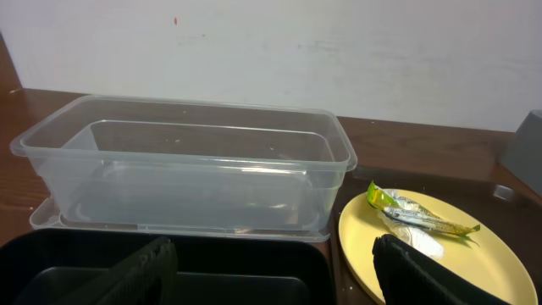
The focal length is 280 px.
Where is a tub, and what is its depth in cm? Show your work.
Position in the image: (187, 161)
Edges: (29, 158), (343, 176)
Span in the image = sqrt((343 - 29)^2 + (176 - 158)^2) = 315 px
True span ≈ 29.2 cm
Depth = focal length * true span / span in the image = 280 * 29.2 / 315 = 26.0 cm
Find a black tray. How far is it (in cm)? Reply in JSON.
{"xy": [237, 263], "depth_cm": 25.8}
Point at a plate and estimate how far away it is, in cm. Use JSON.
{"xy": [490, 253], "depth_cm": 29.5}
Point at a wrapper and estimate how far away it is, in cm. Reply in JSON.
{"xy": [420, 215], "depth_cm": 29.9}
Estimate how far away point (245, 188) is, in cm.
27.4
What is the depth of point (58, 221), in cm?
29.9
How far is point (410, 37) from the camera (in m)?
0.530
